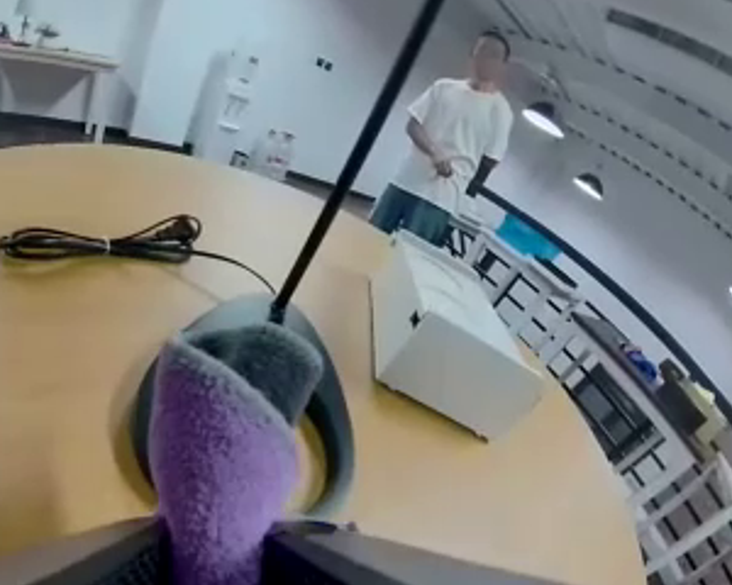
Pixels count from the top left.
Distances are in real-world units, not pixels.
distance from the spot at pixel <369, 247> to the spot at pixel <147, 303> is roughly 50.1 centimetres
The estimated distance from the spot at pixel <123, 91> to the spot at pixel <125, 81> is 9.3 centimetres.
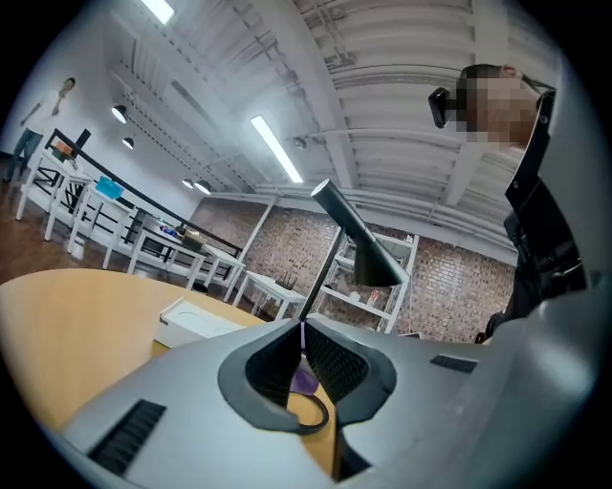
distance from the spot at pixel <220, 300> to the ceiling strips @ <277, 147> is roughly 253.8 centimetres
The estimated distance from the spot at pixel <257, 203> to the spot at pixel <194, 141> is 239.0 centimetres.
